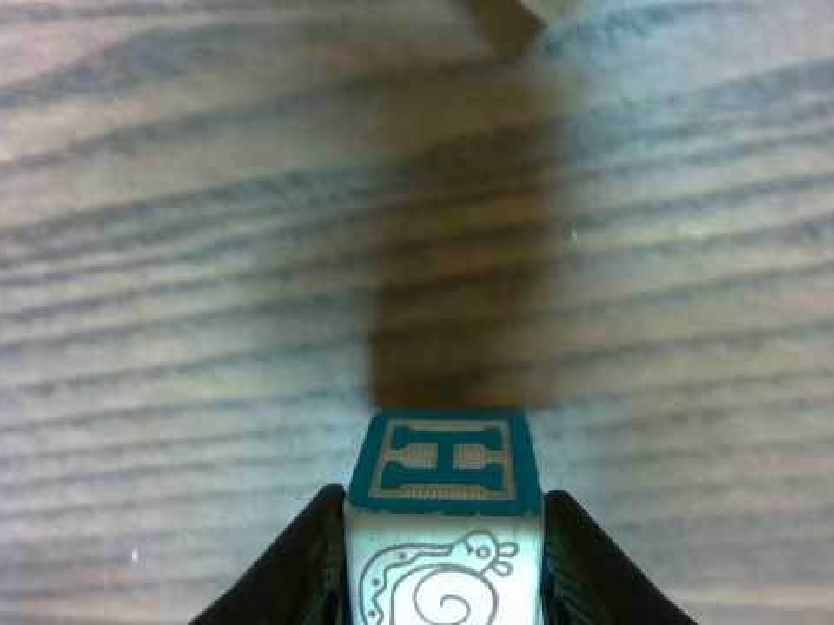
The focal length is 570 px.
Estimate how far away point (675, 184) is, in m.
0.095
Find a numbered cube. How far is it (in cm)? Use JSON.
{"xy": [443, 511], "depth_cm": 7.8}
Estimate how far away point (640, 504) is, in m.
0.118
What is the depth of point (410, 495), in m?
0.081
